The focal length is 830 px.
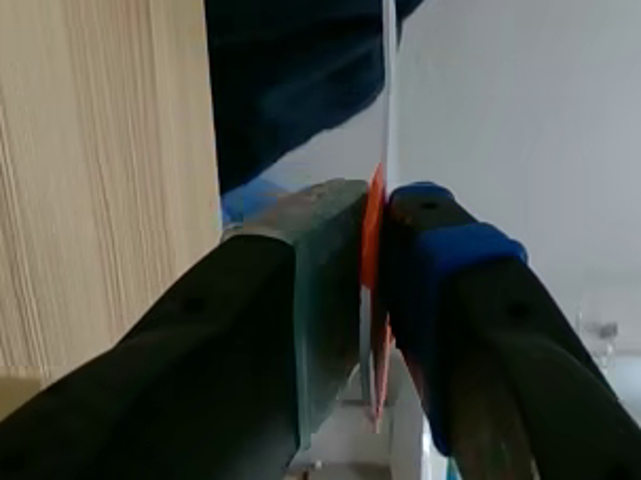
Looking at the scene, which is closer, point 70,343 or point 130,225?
point 70,343

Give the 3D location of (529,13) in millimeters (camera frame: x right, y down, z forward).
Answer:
(361, -393, 1383)

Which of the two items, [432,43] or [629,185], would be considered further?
[629,185]

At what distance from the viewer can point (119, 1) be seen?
0.386m

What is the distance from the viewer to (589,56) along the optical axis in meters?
1.462

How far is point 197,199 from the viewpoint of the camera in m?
0.490

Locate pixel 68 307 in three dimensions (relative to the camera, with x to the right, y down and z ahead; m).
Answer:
(-0.102, 0.027, 0.363)

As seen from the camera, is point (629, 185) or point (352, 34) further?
point (629, 185)

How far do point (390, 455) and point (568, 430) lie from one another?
2423 mm

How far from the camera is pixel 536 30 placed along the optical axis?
56.08 inches

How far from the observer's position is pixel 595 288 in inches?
100.16

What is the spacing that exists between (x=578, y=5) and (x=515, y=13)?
0.365 feet

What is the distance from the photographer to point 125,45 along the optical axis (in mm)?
396

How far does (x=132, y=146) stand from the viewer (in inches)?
16.02

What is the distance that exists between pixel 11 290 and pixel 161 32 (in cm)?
16.4

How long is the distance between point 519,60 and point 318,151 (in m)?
0.615

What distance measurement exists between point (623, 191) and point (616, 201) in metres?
0.069

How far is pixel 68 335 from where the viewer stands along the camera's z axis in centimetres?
36.5

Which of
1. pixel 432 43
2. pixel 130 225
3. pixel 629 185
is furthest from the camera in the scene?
pixel 629 185

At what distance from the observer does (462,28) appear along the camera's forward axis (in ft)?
4.777

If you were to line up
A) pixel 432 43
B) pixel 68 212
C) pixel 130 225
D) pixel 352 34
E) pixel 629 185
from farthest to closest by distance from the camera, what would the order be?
pixel 629 185, pixel 432 43, pixel 352 34, pixel 130 225, pixel 68 212

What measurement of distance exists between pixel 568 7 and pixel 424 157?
644 millimetres

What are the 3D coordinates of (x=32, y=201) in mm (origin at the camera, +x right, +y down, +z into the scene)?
(-107, -15, 334)
